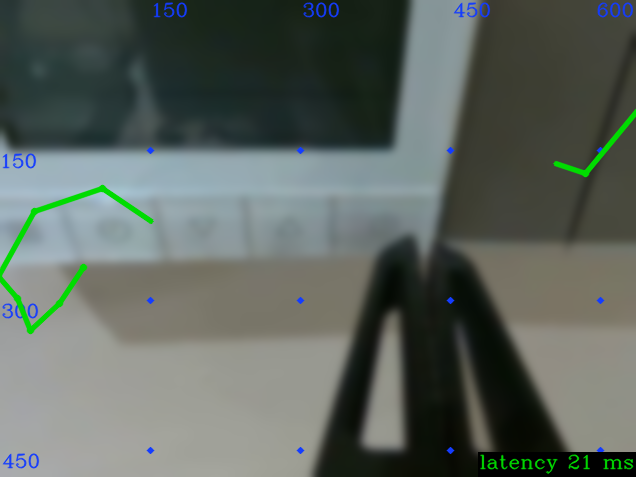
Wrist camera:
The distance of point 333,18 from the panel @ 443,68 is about 0.8 inches.
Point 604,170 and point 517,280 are 1.8 inches apart.
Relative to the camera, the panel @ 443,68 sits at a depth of 4.1 inches.
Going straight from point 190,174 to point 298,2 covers 1.4 inches.
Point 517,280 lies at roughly 6.2 inches from the camera.
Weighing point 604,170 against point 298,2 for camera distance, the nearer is point 298,2.
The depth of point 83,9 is 3.8 inches.
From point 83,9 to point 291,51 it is 1.2 inches.
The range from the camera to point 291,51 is 4.0 inches.
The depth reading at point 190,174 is 4.5 inches.
